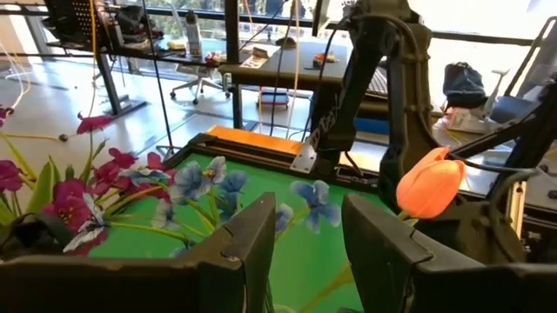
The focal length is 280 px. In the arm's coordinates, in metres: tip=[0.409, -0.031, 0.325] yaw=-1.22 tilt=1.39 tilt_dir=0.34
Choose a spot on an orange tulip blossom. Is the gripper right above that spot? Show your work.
Orange tulip blossom: pixel (432, 182)
Where the gripper would land: below the image
Gap right in the image ≈ 0.084 m
Gap up in the image ≈ 0.058 m
Image right, in the arm's axes = (cos(yaw), sin(yaw)) = (cos(-1.22), sin(-1.22)) = (0.344, -0.939)
Image up, in the arm's axes = (-sin(yaw), cos(yaw)) = (0.939, 0.344)
Move = gap right × image right + gap up × image up = 0.084 × (0.344, -0.939) + 0.058 × (0.939, 0.344) = (0.083, -0.059) m
Target = tip + move = (0.409, -0.031) + (0.083, -0.059) = (0.492, -0.090) m
Distance to move = √(0.083² + (-0.059)²) = 0.102 m
Lined up (within 0.02 m)? 0.102 ≥ 0.02, so no
